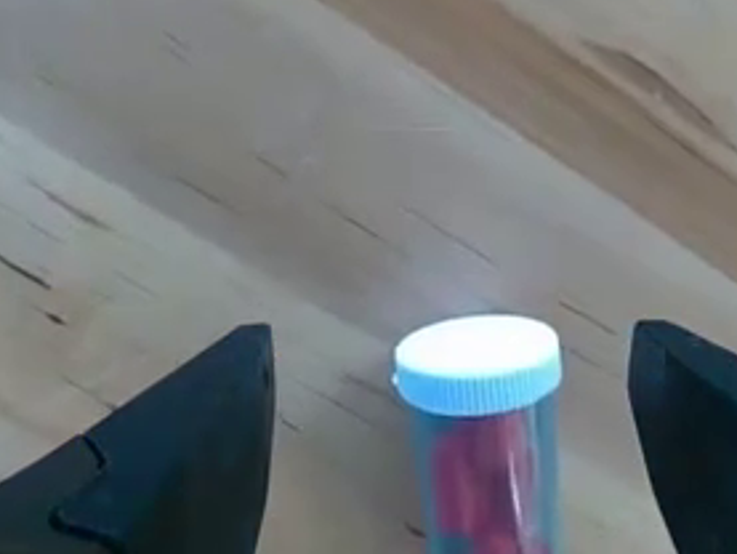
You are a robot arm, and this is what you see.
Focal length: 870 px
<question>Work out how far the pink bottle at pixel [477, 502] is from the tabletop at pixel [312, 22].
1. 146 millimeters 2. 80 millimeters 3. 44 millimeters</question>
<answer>2</answer>
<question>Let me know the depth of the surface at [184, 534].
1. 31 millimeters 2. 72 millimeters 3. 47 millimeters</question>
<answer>2</answer>
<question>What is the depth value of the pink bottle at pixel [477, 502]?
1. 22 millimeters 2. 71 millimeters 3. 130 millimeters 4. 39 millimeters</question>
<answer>3</answer>
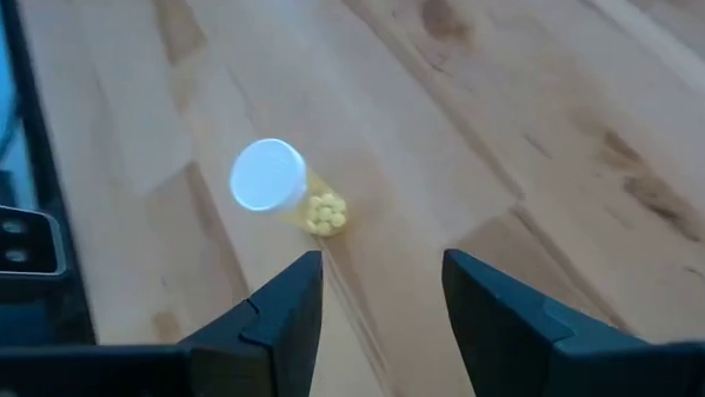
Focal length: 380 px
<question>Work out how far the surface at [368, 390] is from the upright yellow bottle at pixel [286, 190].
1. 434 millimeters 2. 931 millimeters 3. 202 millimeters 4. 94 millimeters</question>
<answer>4</answer>
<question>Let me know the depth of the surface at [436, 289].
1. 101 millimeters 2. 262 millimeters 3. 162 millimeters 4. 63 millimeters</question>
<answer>3</answer>
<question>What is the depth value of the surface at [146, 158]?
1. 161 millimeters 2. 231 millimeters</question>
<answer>2</answer>
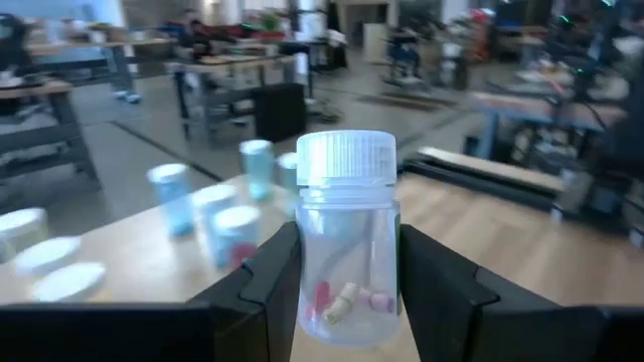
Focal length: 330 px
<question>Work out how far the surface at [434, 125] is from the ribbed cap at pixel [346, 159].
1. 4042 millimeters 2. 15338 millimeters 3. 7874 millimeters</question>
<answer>1</answer>
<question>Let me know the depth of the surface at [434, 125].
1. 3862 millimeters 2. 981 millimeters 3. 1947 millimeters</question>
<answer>1</answer>
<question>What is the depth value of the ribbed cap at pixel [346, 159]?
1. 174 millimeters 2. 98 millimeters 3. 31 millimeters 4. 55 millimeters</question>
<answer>2</answer>
